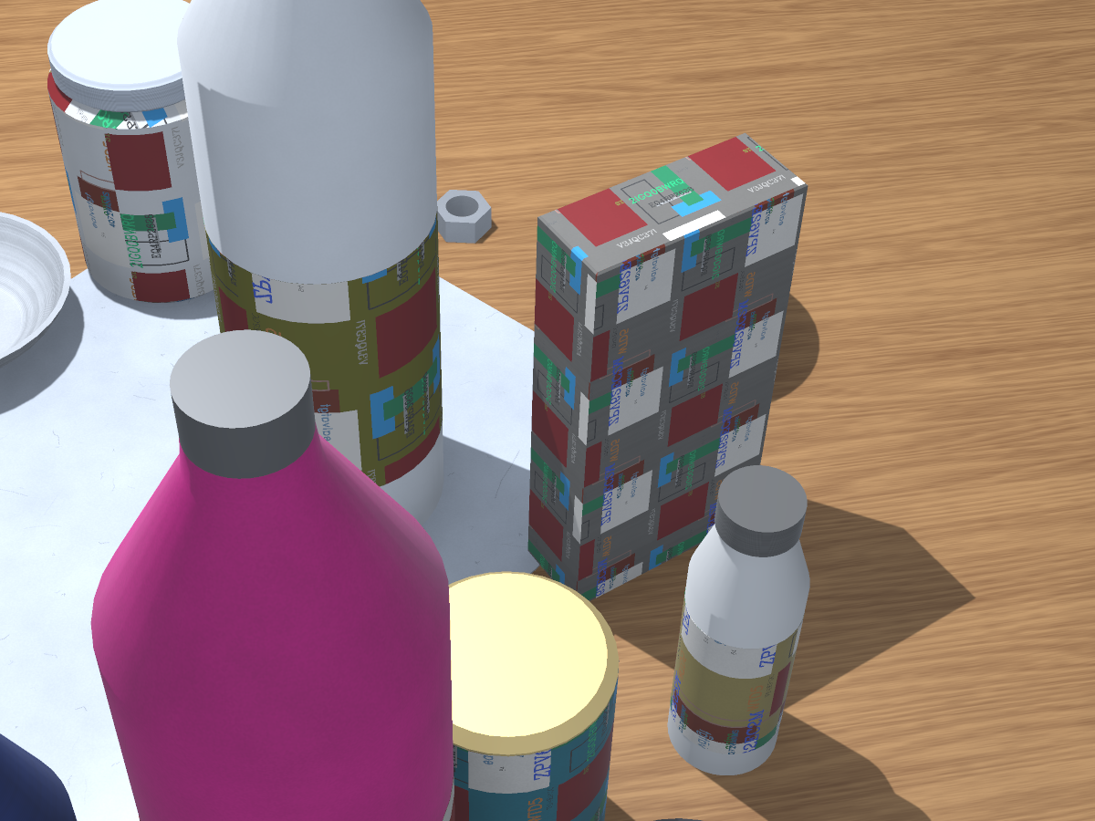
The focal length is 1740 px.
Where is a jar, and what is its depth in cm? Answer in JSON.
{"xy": [130, 148], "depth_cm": 76.9}
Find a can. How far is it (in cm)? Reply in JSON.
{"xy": [530, 700], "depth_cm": 55.8}
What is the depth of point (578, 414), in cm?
64.5
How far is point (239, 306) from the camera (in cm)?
64.8
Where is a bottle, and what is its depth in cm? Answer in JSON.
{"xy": [274, 617], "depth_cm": 39.0}
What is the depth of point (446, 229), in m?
0.876
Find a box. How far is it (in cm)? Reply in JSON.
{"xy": [655, 357], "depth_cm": 63.8}
